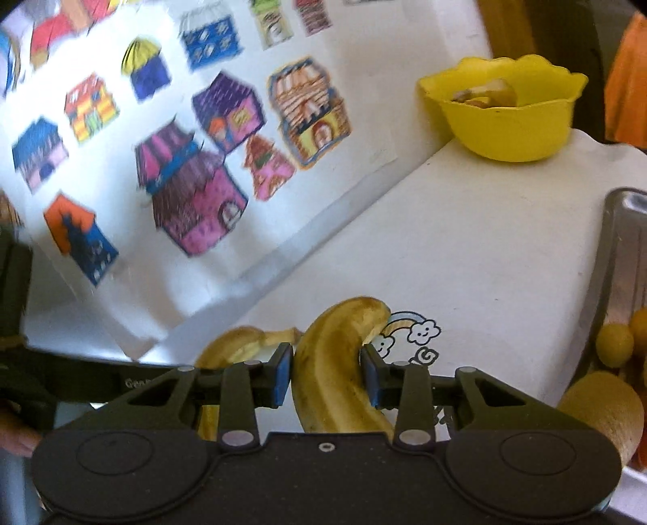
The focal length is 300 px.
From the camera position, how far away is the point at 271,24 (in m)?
0.206

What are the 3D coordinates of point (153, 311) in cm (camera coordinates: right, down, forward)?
(-15.3, 2.9, 23.3)

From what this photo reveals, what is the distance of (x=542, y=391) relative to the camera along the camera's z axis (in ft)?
0.454

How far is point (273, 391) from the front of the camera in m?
0.093

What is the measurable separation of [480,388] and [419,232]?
225 millimetres

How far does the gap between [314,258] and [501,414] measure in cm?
26.9

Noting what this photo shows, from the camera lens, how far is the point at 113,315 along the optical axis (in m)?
0.213

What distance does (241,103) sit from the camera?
0.224 m

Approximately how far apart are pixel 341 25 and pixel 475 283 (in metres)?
0.301

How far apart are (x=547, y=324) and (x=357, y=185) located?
0.248 metres

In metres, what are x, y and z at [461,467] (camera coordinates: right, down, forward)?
(0.025, 0.035, 0.044)

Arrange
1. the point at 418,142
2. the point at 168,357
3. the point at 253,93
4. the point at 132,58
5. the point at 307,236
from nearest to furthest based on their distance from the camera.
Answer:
the point at 132,58, the point at 253,93, the point at 168,357, the point at 307,236, the point at 418,142

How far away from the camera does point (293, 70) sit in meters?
0.240

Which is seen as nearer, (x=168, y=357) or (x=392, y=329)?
(x=392, y=329)

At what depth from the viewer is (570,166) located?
259 millimetres

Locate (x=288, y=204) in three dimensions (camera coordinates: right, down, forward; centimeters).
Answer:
(-3.7, -7.1, 28.4)

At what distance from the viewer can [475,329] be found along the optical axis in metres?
0.189

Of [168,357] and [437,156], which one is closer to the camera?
[168,357]

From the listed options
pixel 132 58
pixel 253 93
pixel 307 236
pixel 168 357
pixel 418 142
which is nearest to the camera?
pixel 132 58

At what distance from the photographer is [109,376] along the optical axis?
0.102 m

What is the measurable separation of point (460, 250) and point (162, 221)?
0.255m

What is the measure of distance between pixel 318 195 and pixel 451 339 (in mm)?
194
